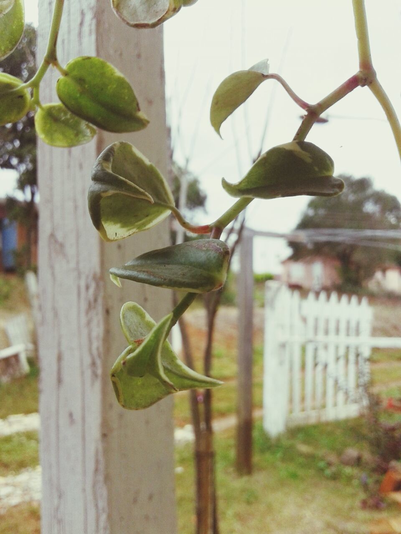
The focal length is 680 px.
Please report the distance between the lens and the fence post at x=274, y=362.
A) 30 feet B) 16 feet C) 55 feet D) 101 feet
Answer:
B)
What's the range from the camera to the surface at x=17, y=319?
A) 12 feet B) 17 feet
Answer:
A)
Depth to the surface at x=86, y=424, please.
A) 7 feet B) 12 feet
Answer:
A)
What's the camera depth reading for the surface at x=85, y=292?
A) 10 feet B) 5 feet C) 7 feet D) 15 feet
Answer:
C)
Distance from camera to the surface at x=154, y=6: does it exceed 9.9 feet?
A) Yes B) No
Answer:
B)
